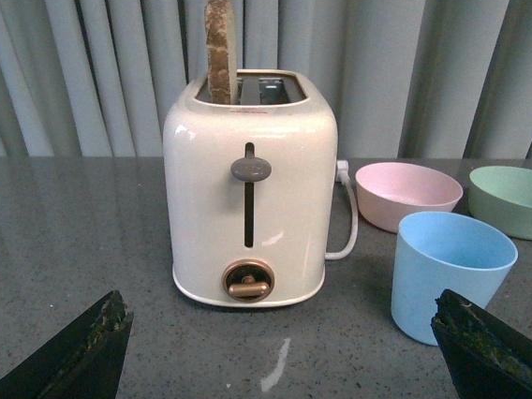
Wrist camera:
Question: If this photo were turned upside down, would the toaster show up to the left or right of the blue cup?
Answer: right

Question: Would it be false to say the toaster is to the left of the blue cup from the camera's view?
Answer: no

